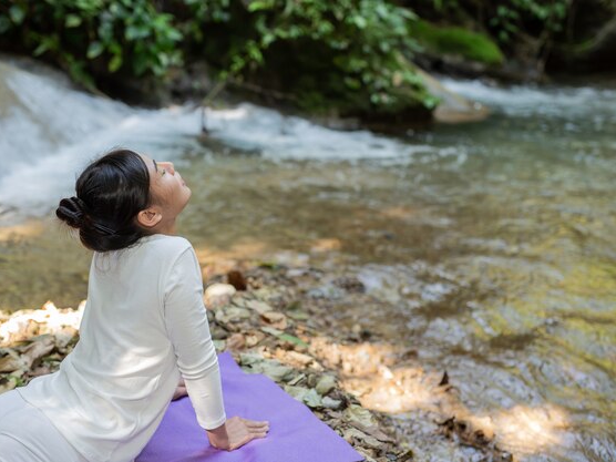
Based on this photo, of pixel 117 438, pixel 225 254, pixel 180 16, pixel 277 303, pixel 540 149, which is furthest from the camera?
pixel 180 16

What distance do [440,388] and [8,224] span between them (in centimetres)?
329

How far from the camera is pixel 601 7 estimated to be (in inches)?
600

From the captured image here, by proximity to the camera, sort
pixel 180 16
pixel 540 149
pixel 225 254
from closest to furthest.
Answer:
pixel 225 254 → pixel 540 149 → pixel 180 16

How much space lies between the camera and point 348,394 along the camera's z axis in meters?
2.65

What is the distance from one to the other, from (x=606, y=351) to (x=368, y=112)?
5879mm

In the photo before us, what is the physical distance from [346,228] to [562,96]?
29.1 feet

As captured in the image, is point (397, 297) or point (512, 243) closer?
point (397, 297)

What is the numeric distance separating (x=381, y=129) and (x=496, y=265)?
4642 mm

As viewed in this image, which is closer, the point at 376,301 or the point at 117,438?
the point at 117,438

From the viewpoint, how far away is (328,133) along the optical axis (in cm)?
809

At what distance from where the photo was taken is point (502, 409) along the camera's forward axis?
8.91ft

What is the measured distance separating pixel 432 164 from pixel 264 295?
3.76m

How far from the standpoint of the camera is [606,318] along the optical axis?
11.5ft

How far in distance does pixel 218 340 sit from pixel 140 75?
6355mm

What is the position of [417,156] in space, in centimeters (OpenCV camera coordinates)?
(123, -83, 704)

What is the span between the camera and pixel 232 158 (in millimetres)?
6637

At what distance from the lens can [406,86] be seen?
28.8 ft

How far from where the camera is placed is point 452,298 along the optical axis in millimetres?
3693

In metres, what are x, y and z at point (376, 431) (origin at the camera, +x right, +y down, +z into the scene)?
(0.26, 0.77, 2.40)

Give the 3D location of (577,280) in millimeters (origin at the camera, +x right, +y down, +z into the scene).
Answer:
(1697, 314, 3943)

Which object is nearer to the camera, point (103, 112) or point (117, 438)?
point (117, 438)

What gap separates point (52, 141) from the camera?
6504 mm
